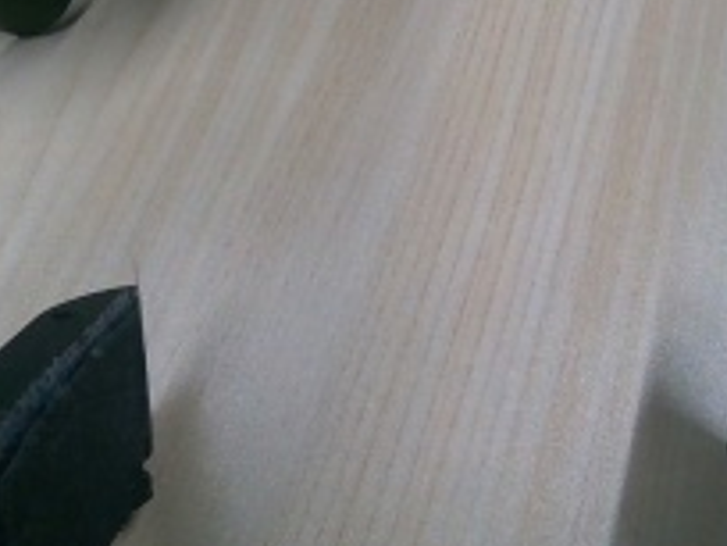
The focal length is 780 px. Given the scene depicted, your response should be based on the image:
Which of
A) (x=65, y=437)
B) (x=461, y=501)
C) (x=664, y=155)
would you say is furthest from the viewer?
(x=664, y=155)

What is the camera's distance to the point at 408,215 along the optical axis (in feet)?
0.394

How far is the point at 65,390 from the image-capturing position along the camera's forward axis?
2.81 inches

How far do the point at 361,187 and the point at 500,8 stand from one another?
4.8 cm

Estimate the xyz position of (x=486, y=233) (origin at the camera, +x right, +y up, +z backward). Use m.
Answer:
(0.019, 0.006, -0.119)

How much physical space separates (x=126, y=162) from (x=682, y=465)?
95 millimetres

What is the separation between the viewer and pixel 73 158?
0.127 m

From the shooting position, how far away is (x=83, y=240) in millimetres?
119

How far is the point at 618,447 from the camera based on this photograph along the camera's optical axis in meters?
0.102

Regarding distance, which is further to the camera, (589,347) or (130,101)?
(130,101)

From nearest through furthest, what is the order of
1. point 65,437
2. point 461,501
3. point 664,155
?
point 65,437 → point 461,501 → point 664,155

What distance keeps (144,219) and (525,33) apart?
0.075 m

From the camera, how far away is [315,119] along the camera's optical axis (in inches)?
5.11

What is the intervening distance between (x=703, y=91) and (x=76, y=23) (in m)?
0.112

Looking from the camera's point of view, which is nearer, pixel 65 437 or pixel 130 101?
pixel 65 437

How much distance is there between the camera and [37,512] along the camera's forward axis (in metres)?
0.066

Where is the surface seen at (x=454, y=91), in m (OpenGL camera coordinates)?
(0.016, 0.031, -0.133)

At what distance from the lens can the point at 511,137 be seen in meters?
0.128

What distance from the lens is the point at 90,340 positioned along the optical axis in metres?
0.078

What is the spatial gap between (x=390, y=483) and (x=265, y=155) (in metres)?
0.057

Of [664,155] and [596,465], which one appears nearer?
[596,465]

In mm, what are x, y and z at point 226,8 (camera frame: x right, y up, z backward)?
(-25, 48, -143)

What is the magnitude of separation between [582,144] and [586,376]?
41 mm
